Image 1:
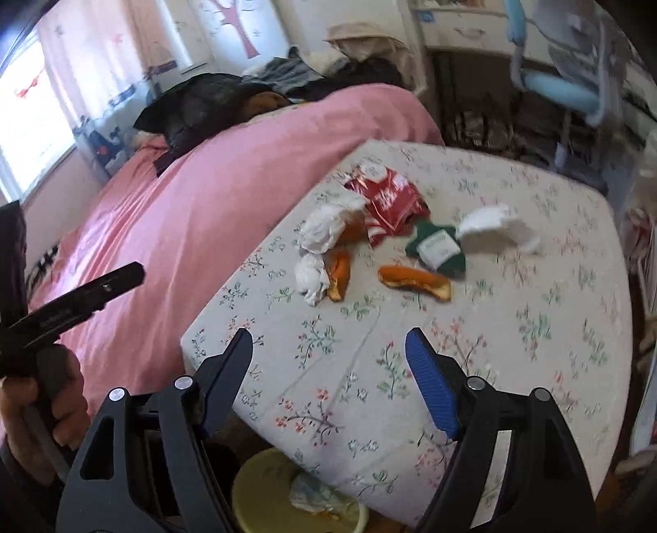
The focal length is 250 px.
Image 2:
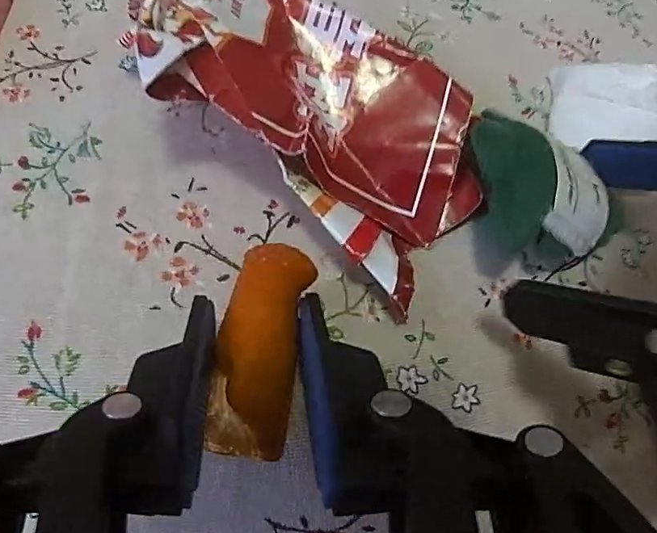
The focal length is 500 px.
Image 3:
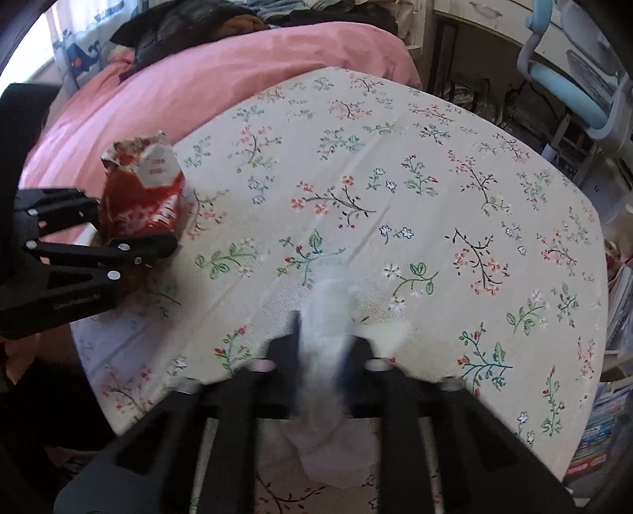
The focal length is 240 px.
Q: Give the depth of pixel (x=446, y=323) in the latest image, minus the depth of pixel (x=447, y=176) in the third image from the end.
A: -21.9 centimeters
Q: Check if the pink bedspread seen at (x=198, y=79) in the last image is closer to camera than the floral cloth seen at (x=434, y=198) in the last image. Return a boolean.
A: False
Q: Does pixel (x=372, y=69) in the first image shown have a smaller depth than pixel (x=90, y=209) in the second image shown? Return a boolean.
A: False
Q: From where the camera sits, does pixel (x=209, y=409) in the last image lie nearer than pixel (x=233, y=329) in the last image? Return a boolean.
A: True
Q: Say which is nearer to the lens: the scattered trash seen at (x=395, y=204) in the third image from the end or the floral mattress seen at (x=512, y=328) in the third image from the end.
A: The floral mattress
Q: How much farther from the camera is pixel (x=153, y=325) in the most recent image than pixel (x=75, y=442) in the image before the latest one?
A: 6.1 centimeters
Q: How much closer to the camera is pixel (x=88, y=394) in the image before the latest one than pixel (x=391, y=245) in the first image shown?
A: 16.1 centimeters
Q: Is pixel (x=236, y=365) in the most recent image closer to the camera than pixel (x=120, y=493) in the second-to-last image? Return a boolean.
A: False
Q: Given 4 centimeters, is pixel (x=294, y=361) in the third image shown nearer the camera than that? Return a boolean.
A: False
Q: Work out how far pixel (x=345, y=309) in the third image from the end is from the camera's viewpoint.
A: Approx. 25.0 centimeters
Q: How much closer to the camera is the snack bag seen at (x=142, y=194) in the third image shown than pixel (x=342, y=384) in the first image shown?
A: 5.9 centimeters
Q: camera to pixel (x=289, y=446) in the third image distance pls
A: Approx. 9.5 centimeters
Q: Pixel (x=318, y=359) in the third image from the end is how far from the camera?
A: Approx. 22.1 centimeters
